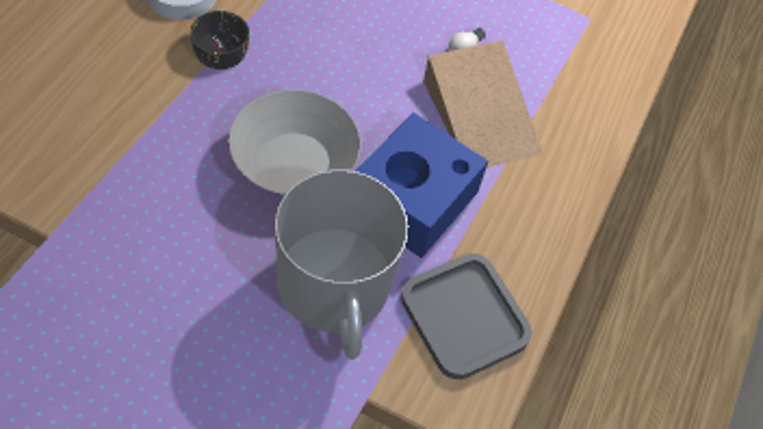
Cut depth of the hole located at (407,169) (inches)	1
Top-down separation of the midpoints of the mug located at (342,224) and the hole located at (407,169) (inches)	4
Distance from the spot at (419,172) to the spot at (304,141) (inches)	4
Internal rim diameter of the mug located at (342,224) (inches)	4
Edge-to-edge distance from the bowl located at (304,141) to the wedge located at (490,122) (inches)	4
